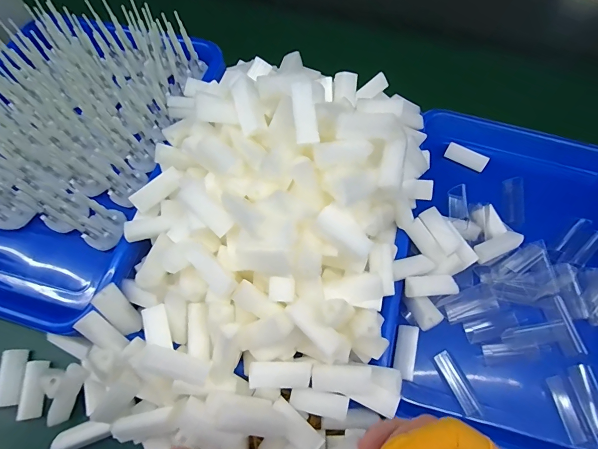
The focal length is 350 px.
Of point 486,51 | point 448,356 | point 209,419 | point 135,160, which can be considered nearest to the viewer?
point 209,419

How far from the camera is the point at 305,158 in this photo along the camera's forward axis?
0.261 m

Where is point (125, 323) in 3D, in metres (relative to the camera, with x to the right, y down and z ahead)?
(-0.143, 0.082, 0.294)

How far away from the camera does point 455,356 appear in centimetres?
31.9

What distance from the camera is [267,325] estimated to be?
251mm

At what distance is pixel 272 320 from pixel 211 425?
0.083 meters

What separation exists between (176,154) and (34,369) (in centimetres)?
22.5

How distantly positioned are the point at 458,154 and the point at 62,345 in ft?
1.472

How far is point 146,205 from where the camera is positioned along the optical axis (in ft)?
0.980

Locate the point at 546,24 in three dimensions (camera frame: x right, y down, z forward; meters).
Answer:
(1.109, -0.892, 1.527)

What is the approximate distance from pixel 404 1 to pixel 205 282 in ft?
5.240

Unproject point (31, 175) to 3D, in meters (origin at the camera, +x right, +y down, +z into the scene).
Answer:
(-0.259, -0.048, 0.346)

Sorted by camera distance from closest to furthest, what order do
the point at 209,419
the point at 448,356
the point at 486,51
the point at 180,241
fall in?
the point at 209,419, the point at 180,241, the point at 448,356, the point at 486,51

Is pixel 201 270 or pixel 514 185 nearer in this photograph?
pixel 201 270

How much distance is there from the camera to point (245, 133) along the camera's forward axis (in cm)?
28.4

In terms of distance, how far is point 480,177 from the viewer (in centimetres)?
39.4

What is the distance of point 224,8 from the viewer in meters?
1.257

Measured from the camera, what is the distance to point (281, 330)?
249 millimetres

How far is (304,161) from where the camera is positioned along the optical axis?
260 millimetres

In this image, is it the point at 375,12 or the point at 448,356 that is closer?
the point at 448,356

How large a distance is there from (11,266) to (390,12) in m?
1.572

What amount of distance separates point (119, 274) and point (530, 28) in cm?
195.2

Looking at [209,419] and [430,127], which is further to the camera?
[430,127]
